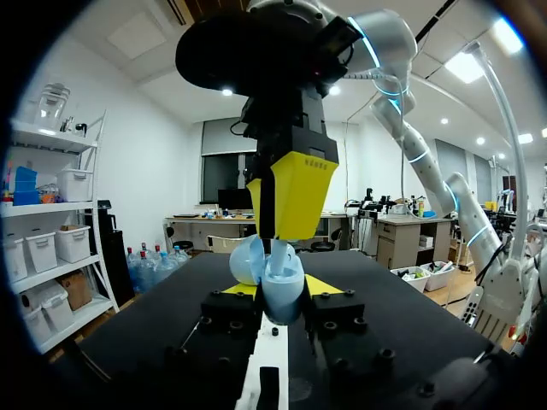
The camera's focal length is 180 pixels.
Query: Compute the depth difference, point x=185, y=276 minus point x=396, y=308. Tell me briefly.
Result: Roughly 182 millimetres.
Query: Does the case at pixel x=282, y=286 or point x=181, y=336 sit farther from the camera? Tell me briefly.
Result: Point x=181, y=336 is further.
Query: Does point x=163, y=282 appear closer to the camera than point x=196, y=316 in this picture?
Result: No.
